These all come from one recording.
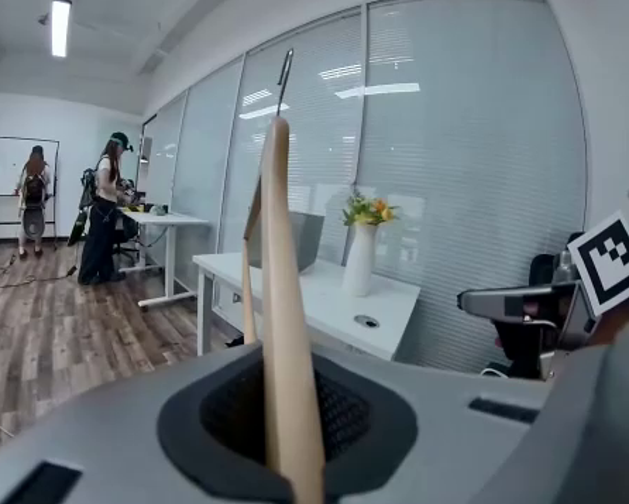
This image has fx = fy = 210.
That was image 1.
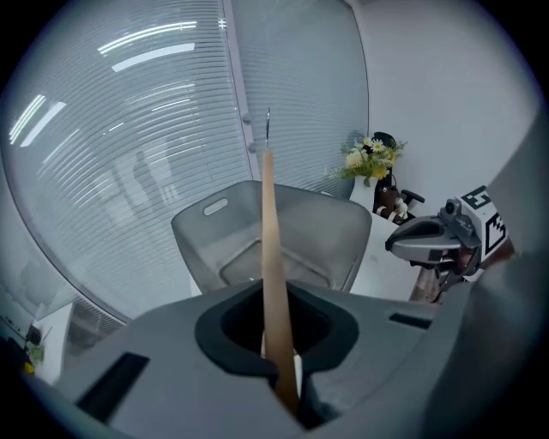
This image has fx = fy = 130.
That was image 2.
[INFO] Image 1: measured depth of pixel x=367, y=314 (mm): 582
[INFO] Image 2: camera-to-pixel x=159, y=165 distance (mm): 325
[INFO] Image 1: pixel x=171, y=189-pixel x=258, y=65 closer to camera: pixel x=258, y=65
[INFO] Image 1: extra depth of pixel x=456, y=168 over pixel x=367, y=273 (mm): 139
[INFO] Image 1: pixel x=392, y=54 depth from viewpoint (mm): 891
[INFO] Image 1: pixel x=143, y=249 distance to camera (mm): 2118
